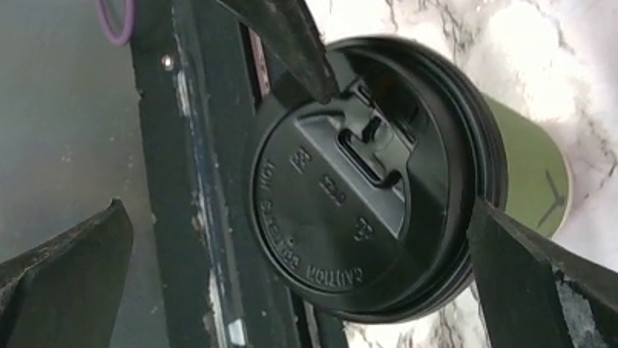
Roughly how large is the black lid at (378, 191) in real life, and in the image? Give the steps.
Actual size ≈ 8.3 cm
Edge pixels: (378, 39), (378, 321)
Size in pixels = 321 − 39 = 282 px
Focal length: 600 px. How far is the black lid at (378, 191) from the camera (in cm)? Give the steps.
Depth = focal length × actual size ÷ size in pixels = 600 × 8.3 ÷ 282 = 17.7 cm
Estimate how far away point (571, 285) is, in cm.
9.3
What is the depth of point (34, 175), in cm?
60.2
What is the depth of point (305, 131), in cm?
18.8
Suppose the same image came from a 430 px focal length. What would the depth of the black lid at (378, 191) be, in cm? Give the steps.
Depth = focal length × actual size ÷ size in pixels = 430 × 8.3 ÷ 282 = 12.7 cm
